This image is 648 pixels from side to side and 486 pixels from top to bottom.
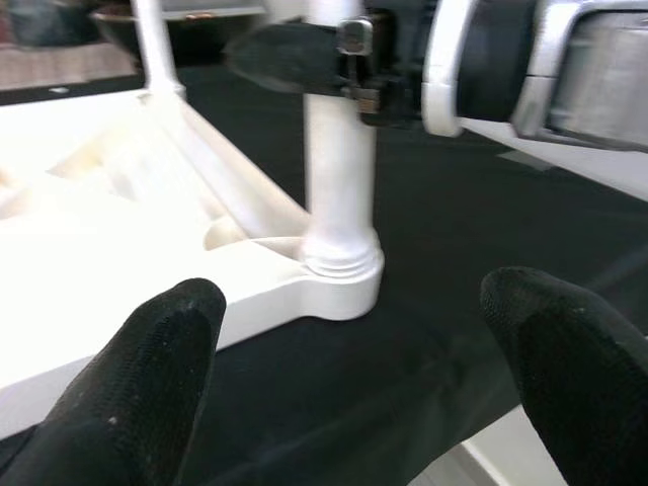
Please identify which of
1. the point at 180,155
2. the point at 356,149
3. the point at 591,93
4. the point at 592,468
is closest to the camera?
the point at 592,468

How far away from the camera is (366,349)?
24.8 centimetres

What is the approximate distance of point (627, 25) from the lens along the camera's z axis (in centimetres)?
12.3

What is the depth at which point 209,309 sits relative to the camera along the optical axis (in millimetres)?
89

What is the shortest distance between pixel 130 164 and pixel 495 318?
35.1 cm

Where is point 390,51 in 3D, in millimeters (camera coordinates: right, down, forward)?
(23, -74, 156)

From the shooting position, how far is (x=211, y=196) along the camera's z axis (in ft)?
1.026

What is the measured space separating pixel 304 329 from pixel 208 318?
17.2 cm

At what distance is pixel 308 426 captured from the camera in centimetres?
20.9

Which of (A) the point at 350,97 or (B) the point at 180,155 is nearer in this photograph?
(A) the point at 350,97

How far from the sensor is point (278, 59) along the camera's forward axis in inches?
6.78

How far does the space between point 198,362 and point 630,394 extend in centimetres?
7.2

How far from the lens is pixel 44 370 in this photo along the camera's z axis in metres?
0.179

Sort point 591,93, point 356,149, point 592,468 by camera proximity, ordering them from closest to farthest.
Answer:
point 592,468 → point 591,93 → point 356,149

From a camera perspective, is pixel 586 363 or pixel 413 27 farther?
pixel 413 27

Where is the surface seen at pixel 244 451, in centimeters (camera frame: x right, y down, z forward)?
(-4.0, 9.7, 19.7)

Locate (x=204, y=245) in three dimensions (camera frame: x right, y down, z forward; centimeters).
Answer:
(-7.7, 0.0, 25.8)

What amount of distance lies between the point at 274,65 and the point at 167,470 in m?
0.156

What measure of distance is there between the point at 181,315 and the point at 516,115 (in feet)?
0.435

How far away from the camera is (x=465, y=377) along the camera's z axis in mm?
255

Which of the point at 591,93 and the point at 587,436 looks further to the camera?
the point at 591,93

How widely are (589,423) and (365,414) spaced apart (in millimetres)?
165

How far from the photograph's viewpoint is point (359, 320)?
267 mm
